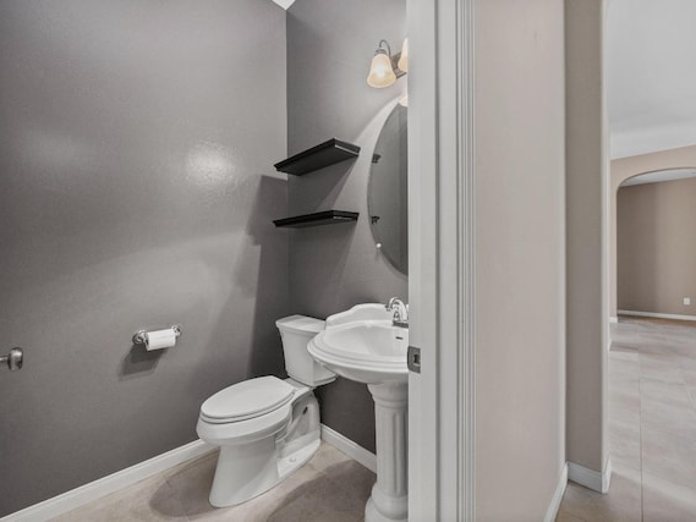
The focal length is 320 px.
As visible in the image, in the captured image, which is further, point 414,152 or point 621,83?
point 621,83

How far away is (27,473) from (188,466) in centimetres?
65

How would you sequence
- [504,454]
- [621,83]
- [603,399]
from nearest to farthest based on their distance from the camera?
[504,454], [603,399], [621,83]

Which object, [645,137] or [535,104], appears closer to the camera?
[535,104]

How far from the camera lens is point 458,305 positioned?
62 centimetres

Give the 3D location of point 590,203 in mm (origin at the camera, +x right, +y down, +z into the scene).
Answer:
(1082, -257, 1401)

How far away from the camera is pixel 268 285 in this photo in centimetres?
213

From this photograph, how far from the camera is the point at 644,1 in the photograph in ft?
6.75

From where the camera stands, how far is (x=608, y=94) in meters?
3.20

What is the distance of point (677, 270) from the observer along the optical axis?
215 inches

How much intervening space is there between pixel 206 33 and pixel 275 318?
1772mm

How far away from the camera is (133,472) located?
1.61 m

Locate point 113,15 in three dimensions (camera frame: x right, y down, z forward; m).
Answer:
(-1.15, -1.21, 1.60)

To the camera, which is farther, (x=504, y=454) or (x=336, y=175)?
(x=336, y=175)

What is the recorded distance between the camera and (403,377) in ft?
3.35

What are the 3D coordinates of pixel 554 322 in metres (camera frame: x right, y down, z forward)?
(0.83, 0.24, 1.26)

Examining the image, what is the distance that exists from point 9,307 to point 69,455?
0.71 m

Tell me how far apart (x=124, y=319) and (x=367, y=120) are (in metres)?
1.62

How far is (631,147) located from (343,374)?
570cm

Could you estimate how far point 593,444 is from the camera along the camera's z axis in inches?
57.1

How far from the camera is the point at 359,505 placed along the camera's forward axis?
4.73ft

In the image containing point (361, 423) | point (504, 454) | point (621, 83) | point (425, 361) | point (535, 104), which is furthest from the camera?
point (621, 83)

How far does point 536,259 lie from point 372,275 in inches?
32.9
